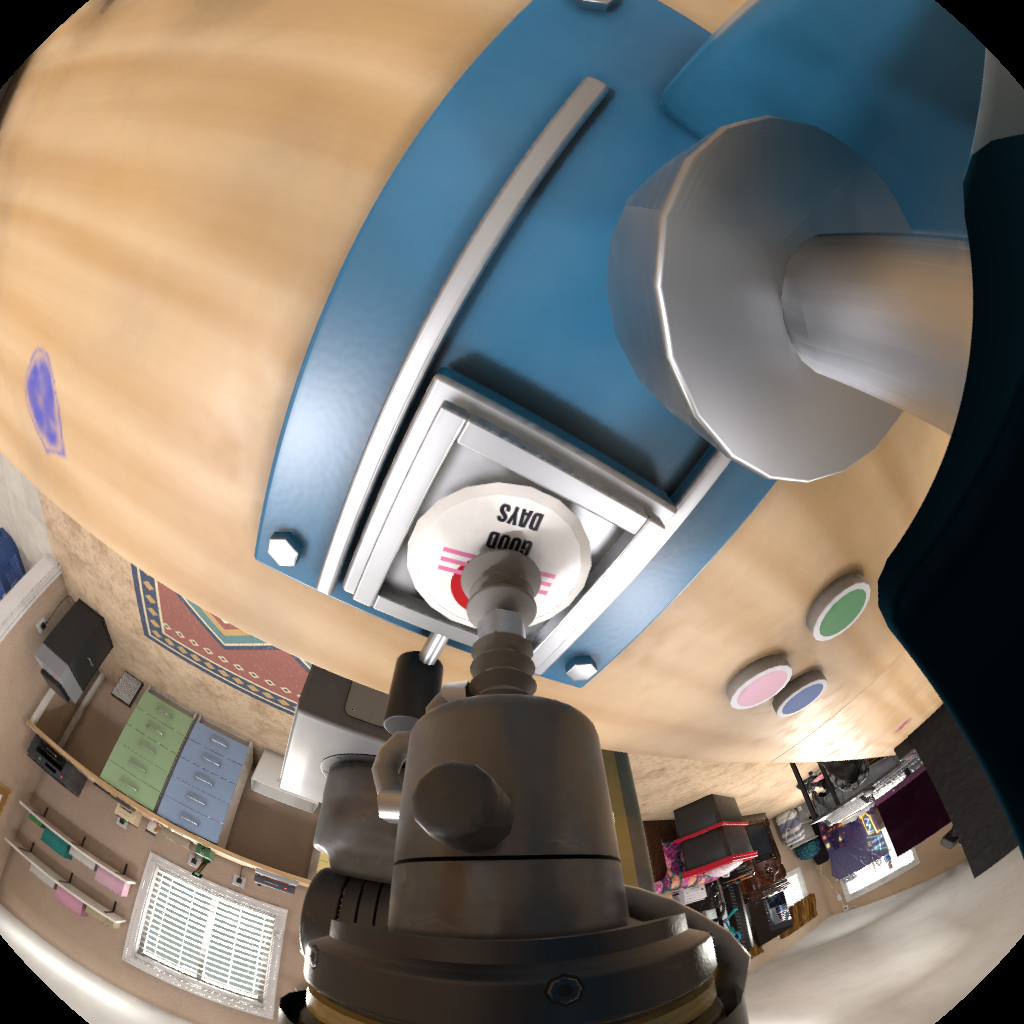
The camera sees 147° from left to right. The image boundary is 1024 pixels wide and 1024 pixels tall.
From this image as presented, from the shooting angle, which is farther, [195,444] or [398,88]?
[195,444]

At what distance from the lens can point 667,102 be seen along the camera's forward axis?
66 mm

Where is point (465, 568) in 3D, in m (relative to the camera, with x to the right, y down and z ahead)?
(-0.014, 0.017, 0.119)

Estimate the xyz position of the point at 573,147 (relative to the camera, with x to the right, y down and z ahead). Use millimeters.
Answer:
(18, -107, 82)

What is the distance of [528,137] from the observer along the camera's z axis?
81 millimetres

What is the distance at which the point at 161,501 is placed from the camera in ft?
0.50

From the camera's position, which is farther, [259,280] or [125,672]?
[125,672]

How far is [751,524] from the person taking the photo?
16.7cm

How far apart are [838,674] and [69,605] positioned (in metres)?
3.28

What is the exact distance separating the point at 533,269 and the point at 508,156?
0.04 meters

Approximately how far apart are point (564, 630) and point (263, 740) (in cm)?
274.9

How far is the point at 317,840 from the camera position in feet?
0.82

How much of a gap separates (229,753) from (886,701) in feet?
9.64

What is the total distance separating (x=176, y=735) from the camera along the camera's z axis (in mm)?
1575

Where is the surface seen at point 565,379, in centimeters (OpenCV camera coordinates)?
(1.7, -4.2, 12.1)

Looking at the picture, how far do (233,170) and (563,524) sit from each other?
18.1 cm

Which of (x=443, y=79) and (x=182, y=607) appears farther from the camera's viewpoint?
(x=182, y=607)

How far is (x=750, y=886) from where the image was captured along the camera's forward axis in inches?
99.79

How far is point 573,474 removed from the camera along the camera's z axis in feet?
0.37

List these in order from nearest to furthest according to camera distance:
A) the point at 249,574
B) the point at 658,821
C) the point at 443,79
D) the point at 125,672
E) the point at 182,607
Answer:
the point at 443,79 → the point at 249,574 → the point at 182,607 → the point at 125,672 → the point at 658,821

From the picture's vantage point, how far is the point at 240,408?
0.13 m

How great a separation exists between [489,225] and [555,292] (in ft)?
0.09

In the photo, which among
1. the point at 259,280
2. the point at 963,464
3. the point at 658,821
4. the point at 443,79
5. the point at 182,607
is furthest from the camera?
the point at 658,821
